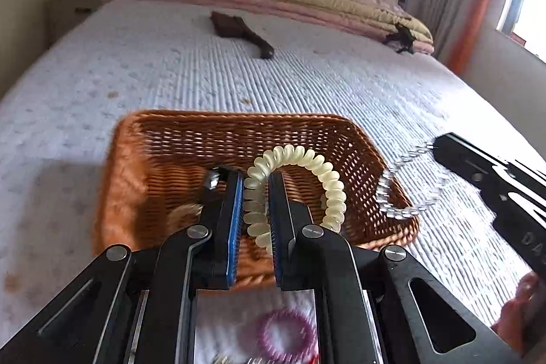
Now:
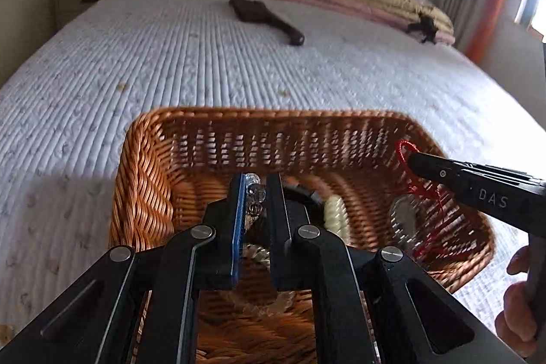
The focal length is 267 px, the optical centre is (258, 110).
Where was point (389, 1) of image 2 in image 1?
[367, 13]
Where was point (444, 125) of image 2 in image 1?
[402, 129]
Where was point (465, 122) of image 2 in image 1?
[426, 126]
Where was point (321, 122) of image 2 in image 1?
[264, 123]
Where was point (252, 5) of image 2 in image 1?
[231, 20]
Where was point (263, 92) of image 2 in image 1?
[229, 99]
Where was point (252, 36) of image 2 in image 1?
[227, 51]
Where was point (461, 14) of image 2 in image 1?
[443, 24]
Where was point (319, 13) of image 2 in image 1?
[297, 26]
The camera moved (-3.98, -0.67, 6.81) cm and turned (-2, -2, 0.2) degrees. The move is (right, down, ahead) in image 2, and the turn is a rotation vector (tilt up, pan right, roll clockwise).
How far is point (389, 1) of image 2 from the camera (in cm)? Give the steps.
Match in image 1: (367, 13)
Lens distortion: too large to triangulate
Depth by eye ≈ 106.4 cm
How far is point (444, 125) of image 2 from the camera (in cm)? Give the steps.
Match in image 1: (402, 129)
Lens distortion: too large to triangulate
Depth by eye ≈ 41.9 cm
